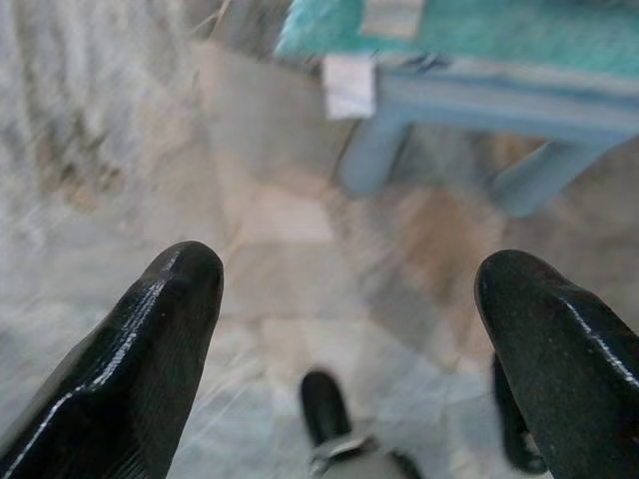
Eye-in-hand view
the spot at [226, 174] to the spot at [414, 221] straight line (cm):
35.0
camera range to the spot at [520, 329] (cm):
8.3
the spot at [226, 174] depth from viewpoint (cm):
73.3
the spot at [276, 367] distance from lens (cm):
67.8
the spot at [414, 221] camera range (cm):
72.7
